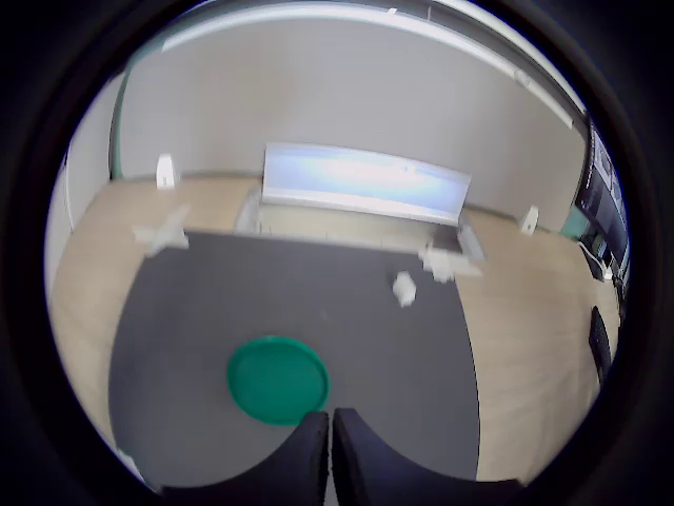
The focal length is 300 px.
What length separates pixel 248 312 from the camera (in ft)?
0.896

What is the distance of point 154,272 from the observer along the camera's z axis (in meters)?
0.282

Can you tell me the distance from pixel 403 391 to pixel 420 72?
0.388 m

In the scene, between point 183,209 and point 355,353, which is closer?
point 355,353

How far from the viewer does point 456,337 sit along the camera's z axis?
0.288 m

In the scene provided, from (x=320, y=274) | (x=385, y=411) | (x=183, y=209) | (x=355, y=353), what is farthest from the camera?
(x=183, y=209)

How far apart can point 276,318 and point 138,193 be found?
0.378 metres

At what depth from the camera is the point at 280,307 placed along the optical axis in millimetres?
285

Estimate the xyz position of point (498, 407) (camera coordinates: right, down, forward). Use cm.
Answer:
(17.0, 15.7, 22.5)

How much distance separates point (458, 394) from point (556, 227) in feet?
1.679

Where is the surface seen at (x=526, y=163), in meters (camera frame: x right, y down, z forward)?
(0.336, -0.176, 0.390)

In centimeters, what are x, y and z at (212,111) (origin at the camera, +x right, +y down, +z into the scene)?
(-19.0, -22.3, 33.8)

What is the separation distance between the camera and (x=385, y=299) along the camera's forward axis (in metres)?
0.312

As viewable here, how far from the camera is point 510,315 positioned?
32.0cm

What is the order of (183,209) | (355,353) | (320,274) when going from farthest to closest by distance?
1. (183,209)
2. (320,274)
3. (355,353)

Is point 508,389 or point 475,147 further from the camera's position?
point 475,147

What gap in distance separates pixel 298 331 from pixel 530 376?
0.286 m

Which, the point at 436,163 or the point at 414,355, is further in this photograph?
the point at 436,163

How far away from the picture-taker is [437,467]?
0.581 feet

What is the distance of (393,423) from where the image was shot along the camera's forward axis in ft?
0.703

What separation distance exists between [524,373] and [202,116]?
567mm

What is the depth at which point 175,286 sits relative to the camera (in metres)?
0.275

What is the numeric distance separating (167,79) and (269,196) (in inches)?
12.17
